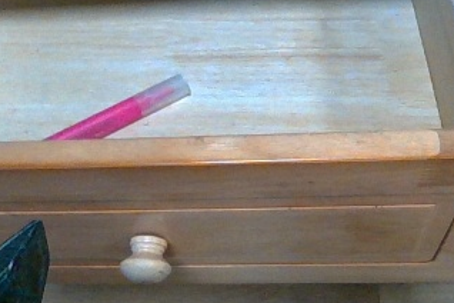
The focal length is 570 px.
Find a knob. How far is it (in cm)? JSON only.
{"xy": [146, 257], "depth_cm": 26.9}
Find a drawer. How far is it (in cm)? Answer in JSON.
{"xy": [197, 147], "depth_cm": 22.4}
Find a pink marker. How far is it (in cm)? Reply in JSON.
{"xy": [120, 112], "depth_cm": 36.3}
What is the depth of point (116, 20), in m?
0.422
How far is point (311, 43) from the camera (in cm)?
39.1
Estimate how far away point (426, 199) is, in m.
0.237
